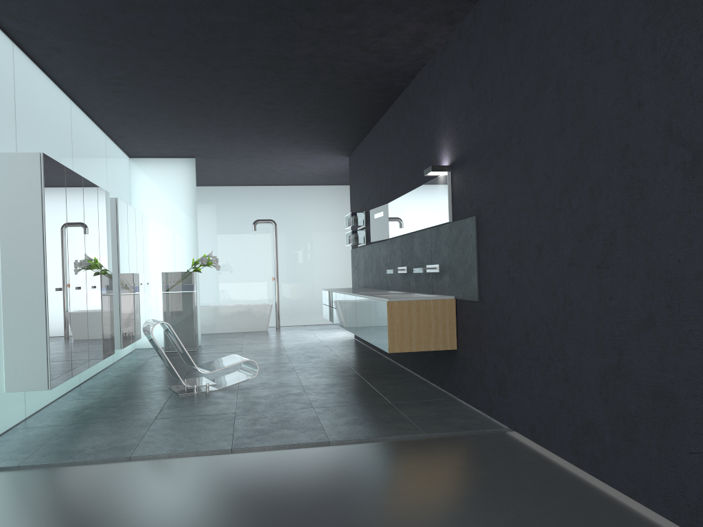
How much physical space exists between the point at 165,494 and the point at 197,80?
5.27 metres

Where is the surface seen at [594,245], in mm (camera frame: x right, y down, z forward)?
(1515, -196, 3798)

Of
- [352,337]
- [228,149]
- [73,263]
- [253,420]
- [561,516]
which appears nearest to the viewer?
[561,516]

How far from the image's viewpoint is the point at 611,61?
11.7 ft

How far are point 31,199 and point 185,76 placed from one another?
8.42 feet

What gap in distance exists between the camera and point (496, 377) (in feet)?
17.7

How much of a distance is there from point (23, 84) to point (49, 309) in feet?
8.09

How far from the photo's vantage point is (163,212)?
39.6ft

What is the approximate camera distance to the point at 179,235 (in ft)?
39.8

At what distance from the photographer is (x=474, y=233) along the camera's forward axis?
5.75 metres

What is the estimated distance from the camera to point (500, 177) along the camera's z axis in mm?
5156

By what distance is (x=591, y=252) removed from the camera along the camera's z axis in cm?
383

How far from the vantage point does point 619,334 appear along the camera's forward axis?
11.7ft

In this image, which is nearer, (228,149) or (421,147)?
(421,147)

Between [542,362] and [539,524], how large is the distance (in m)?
1.50

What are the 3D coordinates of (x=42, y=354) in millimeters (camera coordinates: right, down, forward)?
(-2870, 722, 5660)

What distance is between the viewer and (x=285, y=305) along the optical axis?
16310 millimetres

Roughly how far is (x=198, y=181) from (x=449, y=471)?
492 inches

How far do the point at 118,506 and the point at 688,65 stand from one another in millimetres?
3966

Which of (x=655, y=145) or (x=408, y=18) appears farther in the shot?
(x=408, y=18)

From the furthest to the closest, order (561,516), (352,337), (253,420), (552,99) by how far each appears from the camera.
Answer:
(352,337)
(253,420)
(552,99)
(561,516)

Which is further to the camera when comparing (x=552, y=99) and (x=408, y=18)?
(x=408, y=18)

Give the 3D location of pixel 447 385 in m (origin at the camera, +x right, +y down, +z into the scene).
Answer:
(1.07, 1.20, 6.73)
